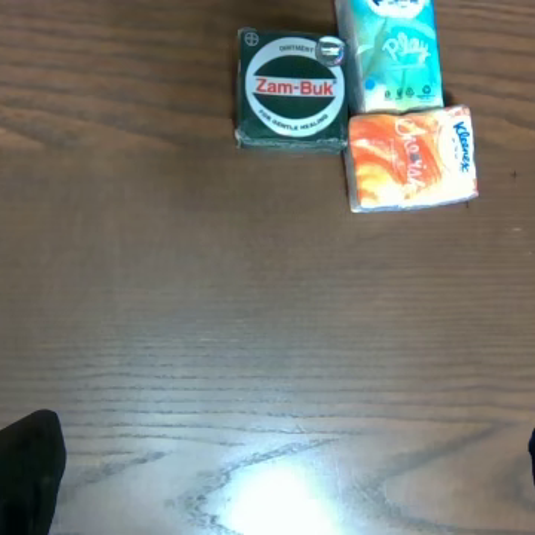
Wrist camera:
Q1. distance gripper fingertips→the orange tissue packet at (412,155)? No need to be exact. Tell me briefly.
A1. Roughly 21 cm.

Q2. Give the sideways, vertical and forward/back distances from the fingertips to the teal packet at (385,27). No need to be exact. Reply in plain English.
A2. 5 cm right, 8 cm up and 23 cm forward in the hand's frame.

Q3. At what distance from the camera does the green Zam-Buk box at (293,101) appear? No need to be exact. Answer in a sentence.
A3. The depth is 27 cm.

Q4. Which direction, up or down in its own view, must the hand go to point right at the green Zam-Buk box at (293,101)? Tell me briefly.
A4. Up, in its own frame.

